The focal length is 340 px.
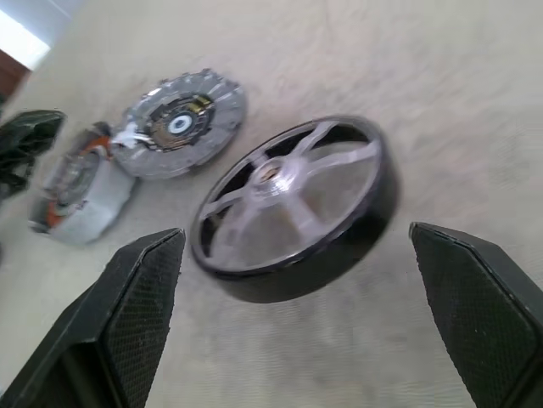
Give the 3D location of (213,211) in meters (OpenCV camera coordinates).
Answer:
(-0.024, 0.004, 0.150)

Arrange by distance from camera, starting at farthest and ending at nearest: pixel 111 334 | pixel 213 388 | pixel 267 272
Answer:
pixel 213 388 > pixel 267 272 > pixel 111 334

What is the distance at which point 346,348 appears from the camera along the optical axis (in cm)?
11.7

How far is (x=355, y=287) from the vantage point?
125mm

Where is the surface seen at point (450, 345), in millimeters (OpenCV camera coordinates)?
(44, 34, 78)

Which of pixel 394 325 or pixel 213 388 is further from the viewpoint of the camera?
pixel 213 388

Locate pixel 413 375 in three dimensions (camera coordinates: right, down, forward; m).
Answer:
(0.046, 0.054, 0.103)

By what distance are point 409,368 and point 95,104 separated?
1.267 ft

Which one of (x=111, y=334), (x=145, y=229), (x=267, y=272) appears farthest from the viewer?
(x=145, y=229)

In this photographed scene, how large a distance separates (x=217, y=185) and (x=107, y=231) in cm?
12.7

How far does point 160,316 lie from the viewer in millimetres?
79

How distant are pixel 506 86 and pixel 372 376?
122 millimetres

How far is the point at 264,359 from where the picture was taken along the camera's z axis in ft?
0.437

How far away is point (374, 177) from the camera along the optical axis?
11.5cm

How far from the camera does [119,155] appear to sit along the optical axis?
222mm

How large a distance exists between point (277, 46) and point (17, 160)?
214mm

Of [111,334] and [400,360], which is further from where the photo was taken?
[400,360]

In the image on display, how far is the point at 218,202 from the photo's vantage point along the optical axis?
0.490 ft

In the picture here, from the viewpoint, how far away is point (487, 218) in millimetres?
114

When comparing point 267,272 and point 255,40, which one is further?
point 255,40

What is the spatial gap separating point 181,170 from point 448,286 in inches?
6.30

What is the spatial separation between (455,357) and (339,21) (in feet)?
0.629

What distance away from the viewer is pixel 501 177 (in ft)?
0.388
